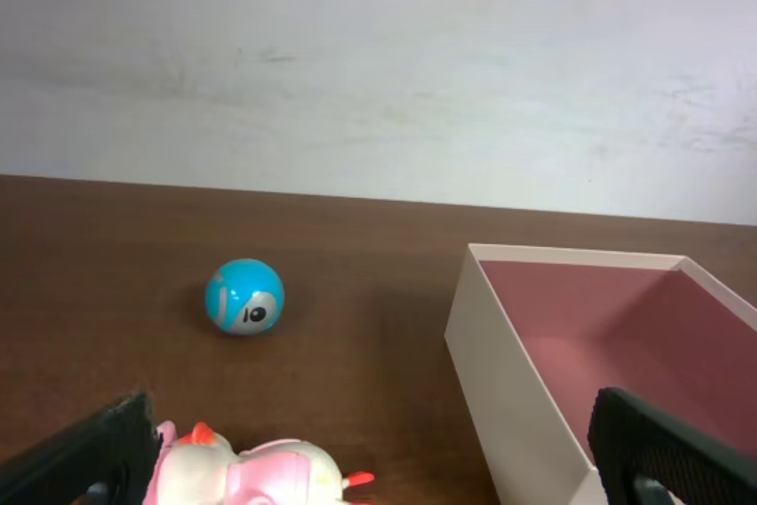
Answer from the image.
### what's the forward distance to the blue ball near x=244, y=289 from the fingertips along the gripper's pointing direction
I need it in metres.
Ignoring sideways offset, the blue ball near x=244, y=289 is ahead of the fingertips along the tool axis by 0.216 meters.

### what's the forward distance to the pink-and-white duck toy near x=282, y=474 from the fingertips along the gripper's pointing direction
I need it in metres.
Ignoring sideways offset, the pink-and-white duck toy near x=282, y=474 is ahead of the fingertips along the tool axis by 0.073 meters.

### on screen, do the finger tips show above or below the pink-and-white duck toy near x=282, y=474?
In the camera image, the finger tips are above the pink-and-white duck toy near x=282, y=474.

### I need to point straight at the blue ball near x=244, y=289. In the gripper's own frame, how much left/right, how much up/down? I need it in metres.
To line the gripper up with the blue ball near x=244, y=289 in its own frame, it should move 0.098 meters left and 0.097 meters down.

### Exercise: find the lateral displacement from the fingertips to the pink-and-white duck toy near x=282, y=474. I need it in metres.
The arm's lateral step to align the jaws with the pink-and-white duck toy near x=282, y=474 is 0.044 meters left.

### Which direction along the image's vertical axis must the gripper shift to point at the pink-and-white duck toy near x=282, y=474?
To be aimed dead at the pink-and-white duck toy near x=282, y=474, I should move in my camera view down.

